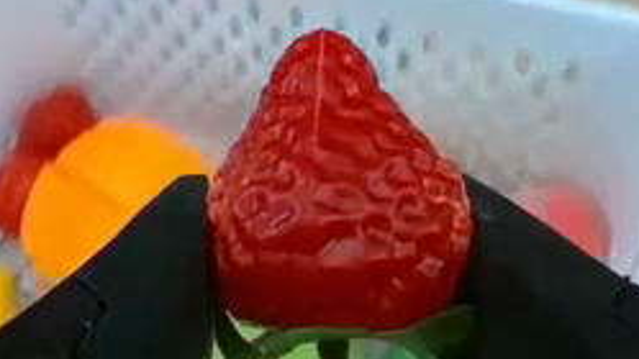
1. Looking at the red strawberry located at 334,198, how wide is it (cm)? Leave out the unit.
2.7
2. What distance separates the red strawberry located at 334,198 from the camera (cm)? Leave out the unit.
8.4
